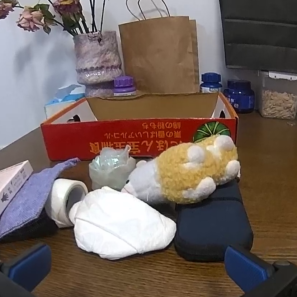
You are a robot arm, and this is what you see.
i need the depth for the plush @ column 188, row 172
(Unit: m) Estimated at 0.239 m.
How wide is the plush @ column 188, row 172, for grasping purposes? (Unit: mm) About 57 mm, judging by the image.
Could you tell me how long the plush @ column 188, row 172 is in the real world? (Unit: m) About 0.131 m.
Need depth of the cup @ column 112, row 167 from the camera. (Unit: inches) That's 12.2 in.
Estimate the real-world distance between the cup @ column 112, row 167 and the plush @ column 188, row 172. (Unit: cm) 10.4 cm
